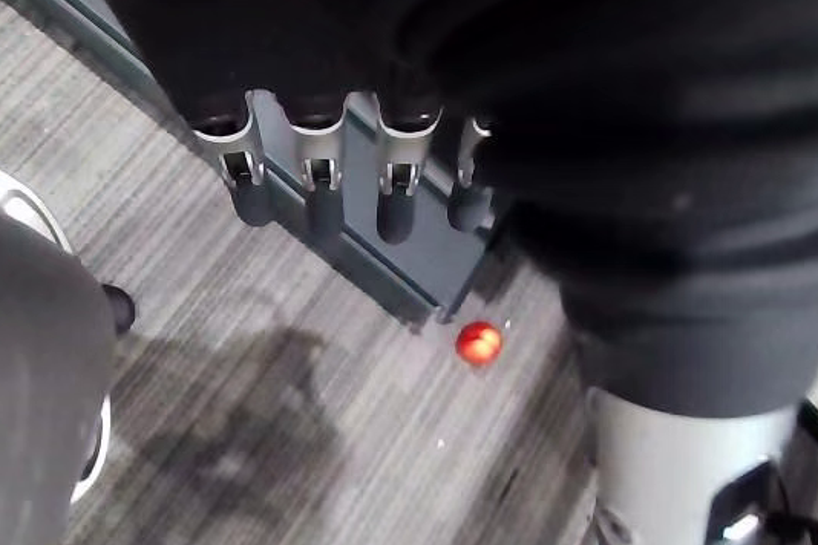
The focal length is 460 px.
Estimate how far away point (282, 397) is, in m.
0.600
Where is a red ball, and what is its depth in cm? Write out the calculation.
Position in the image: (480, 343)
Endpoints: (468, 364), (490, 322)
Apparent size = sqrt((490 - 468)^2 + (364 - 322)^2) = 47 px
Real size: about 6.6 cm
Depth = focal length * real size / apparent size = 460 * 6.6 / 47 = 64.6 cm
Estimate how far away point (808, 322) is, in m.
0.065
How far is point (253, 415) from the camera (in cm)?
58.9
